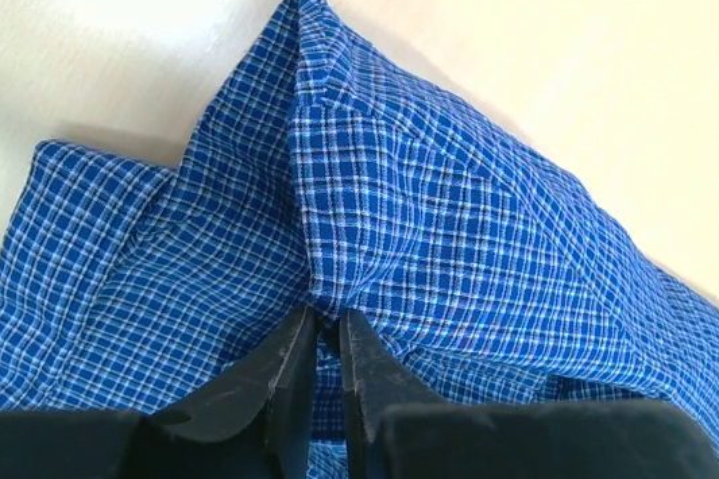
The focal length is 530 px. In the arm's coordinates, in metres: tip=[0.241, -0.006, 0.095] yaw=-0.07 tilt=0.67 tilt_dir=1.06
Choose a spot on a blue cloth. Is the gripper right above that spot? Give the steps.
Blue cloth: at (339, 184)
Where the gripper would land: (317, 305)
Error right in the image ≈ 0.011 m
Error up in the image ≈ 0.035 m
Image right, in the arm's axes = (cos(yaw), sin(yaw)) = (cos(-0.07), sin(-0.07)) = (0.998, -0.070)
Image up, in the arm's axes = (-sin(yaw), cos(yaw)) = (0.070, 0.998)
Move = error right × image right + error up × image up = 0.011 × (0.998, -0.070) + 0.035 × (0.070, 0.998) = (0.013, 0.034) m
Target = tip + move = (0.241, -0.006) + (0.013, 0.034) = (0.254, 0.028) m
Length of the move = √(0.013² + 0.034²) = 0.036 m
Lined up (within 0.02 m)? 0.036 ≥ 0.02, so no
